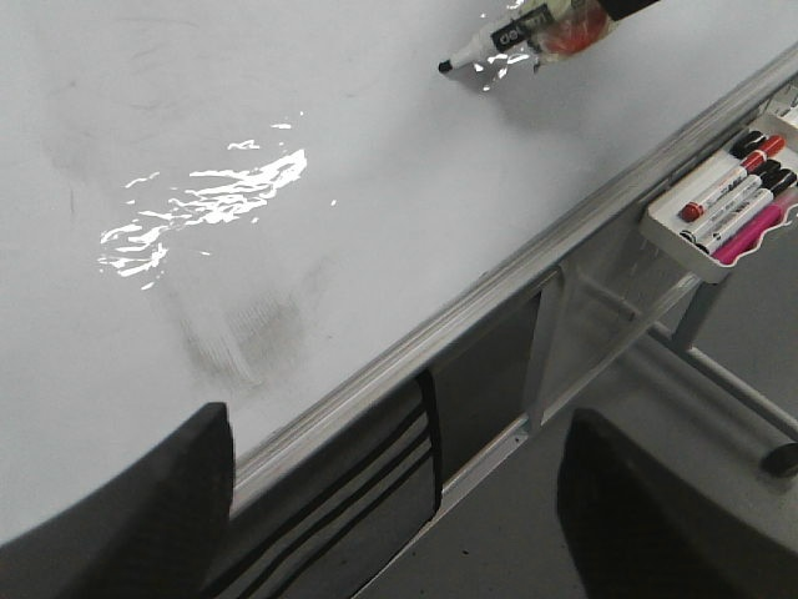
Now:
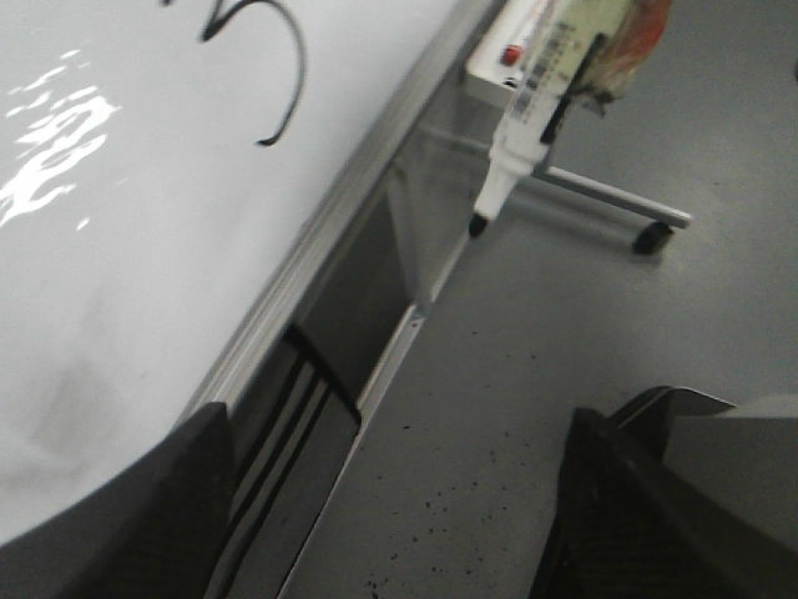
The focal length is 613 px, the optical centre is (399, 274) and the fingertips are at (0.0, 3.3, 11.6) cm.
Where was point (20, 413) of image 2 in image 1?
[240, 321]
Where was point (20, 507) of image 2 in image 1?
[208, 394]
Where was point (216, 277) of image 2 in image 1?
[406, 285]
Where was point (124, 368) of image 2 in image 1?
[318, 325]
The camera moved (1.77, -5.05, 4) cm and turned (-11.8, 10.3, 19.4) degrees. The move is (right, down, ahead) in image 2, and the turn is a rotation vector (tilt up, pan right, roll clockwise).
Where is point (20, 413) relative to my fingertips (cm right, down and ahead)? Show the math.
Match in image 1: (240, 321)
Lens distortion: small
With the camera's turn undone = (240, 321) rotated by (11.8, -10.3, -19.4) degrees = (123, 268)
Shift in y = 268 - 413 = -145 px
Pixels from centre = 268 - 274 = -6 px
Depth = (focal length * move down - pixels from centre * move ahead) / shift = (613 * (-5.05) - (-6) * 4) / (-145) = (-3095.65 - (-24)) / (-145) = -3071.65 / (-145) = 21.2 cm
Right of the camera: about -13.0 cm
Down from the camera: about 4.7 cm
Offset = (right, down, depth) - fingertips = (-13.0, 4.7, 21.2) - (0.0, 3.3, 11.6) = (-13.0, 1.4, 9.6) cm
Would the fingertips close on that exact spot? no
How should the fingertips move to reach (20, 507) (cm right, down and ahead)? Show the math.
Match in image 1: (208, 394)
Lens distortion: small
With the camera's turn undone = (208, 394) rotated by (11.8, -10.3, -19.4) degrees = (121, 350)
Shift in y = 350 - 507 = -157 px
Pixels from centre = 350 - 274 = 76 px
Depth = (focal length * move down - pixels from centre * move ahead) / shift = (613 * (-5.05) - 76 * 4) / (-157) = (-3095.65 - 304) / (-157) = -3399.65 / (-157) = 21.7 cm
Right of the camera: about -13.3 cm
Down from the camera: about 8.1 cm
Offset = (right, down, depth) - fingertips = (-13.3, 8.1, 21.7) - (0.0, 3.3, 11.6) = (-13.3, 4.8, 10.1) cm
Would the fingertips close on that exact spot? no
